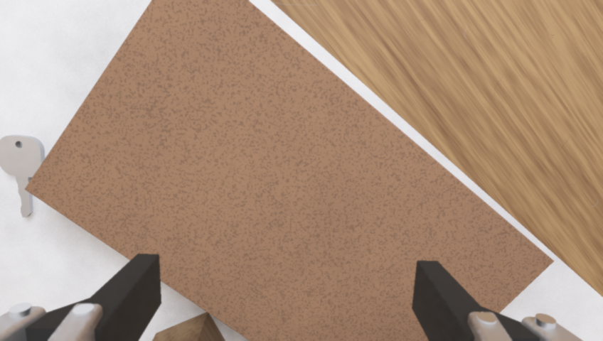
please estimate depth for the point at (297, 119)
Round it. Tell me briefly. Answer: Maybe 8 inches.
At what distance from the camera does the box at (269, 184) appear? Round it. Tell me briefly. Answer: Close to 8 inches.
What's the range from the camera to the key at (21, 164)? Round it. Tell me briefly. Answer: Depth: 9 inches.
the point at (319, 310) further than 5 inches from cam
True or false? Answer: true
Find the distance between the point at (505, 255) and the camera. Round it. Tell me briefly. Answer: Depth: 8 inches.
